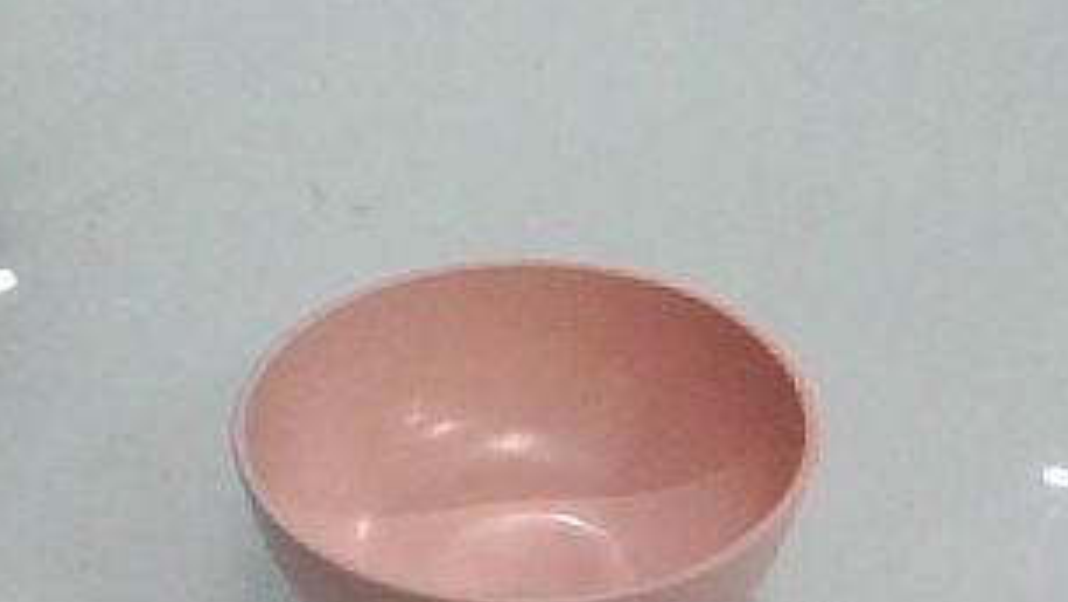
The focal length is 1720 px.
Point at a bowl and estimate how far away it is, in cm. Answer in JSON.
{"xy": [558, 446], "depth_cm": 45.9}
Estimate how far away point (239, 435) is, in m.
0.392
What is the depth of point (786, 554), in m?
0.447
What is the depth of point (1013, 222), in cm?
60.5
